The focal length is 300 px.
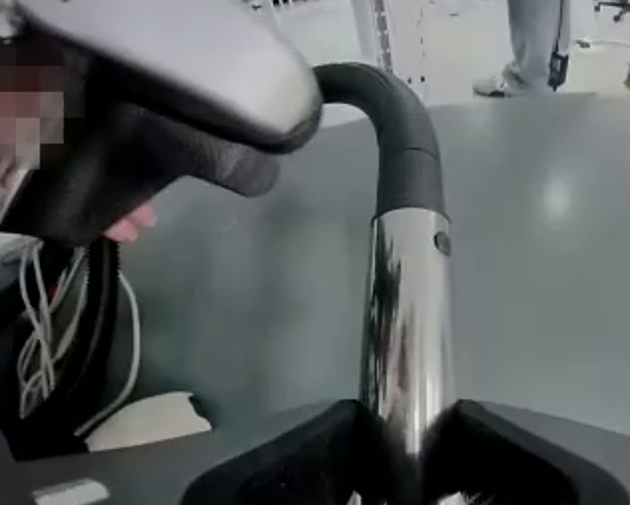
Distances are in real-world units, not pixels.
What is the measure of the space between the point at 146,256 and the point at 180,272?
85 mm

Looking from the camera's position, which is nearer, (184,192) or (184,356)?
(184,356)

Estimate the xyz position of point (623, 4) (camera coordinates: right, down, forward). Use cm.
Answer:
(263.3, -242.5, 135.2)

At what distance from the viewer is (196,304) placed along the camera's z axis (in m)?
0.33

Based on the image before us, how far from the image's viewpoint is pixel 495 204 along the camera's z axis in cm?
26.9

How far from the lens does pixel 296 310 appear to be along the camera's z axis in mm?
283

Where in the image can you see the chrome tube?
(405, 332)

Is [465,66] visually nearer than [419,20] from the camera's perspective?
No

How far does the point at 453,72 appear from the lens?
1171 mm

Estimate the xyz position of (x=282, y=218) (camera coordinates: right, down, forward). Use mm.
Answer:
(-39, -39, 363)

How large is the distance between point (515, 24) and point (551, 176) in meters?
0.87

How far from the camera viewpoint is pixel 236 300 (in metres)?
0.32

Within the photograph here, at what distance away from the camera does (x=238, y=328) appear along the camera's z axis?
0.29 metres

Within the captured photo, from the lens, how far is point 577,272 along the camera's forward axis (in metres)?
0.20

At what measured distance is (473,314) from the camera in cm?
21.6

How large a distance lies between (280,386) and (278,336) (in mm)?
45

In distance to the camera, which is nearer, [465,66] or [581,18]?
[465,66]

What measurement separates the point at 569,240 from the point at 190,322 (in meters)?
0.39
